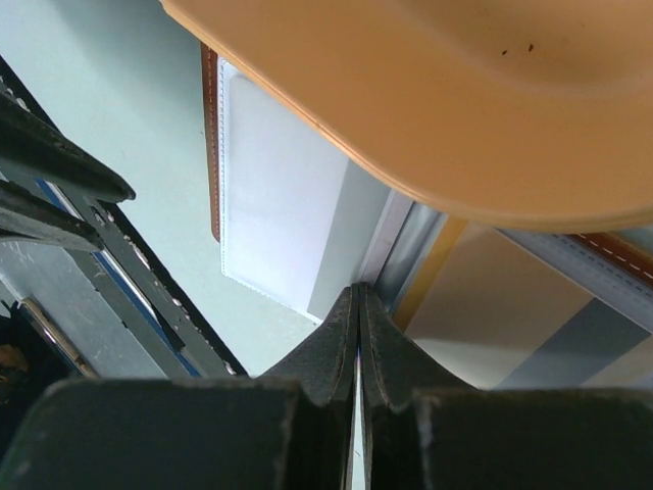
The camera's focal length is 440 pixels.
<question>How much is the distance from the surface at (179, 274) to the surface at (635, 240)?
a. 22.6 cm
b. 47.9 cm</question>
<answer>a</answer>
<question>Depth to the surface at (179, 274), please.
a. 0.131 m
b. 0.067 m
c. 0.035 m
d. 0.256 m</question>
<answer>d</answer>
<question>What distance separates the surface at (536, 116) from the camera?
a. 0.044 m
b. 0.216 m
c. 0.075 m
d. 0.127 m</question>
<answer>c</answer>
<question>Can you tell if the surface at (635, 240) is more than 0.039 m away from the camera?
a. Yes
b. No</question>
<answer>a</answer>
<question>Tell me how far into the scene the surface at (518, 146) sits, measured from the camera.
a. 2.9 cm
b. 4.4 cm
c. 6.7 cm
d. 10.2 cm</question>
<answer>c</answer>
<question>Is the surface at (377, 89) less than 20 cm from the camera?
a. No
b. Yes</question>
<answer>b</answer>
